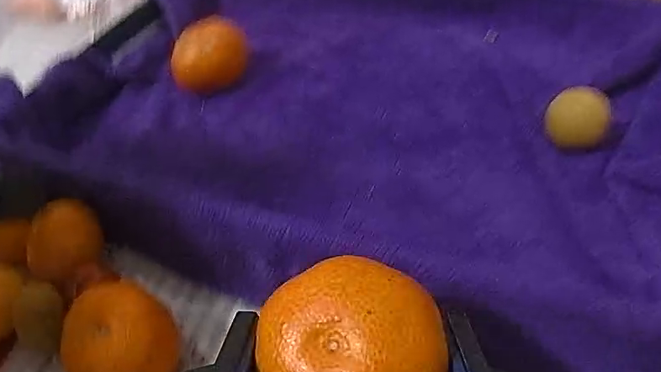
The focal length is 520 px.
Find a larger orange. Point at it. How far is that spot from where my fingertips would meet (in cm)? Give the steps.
Where the fingertips would meet: at (355, 339), depth ~ 12.9 cm
Larger orange: at (351, 349), depth ~ 9.5 cm
Forward = object depth - fingertip depth = 9.5 - 12.9 = -3.4 cm
Right of the fingertips ~ -0.1 cm
Down from the fingertips ~ -0.8 cm
Distance = sqrt(forward**2 + right**2 + down**2) = sqrt((-3.4)**2 + (-0.1)**2 + (-0.8)**2) = 3.5 cm
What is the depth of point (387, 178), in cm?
20.7
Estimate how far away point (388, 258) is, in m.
0.139
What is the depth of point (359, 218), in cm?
19.5
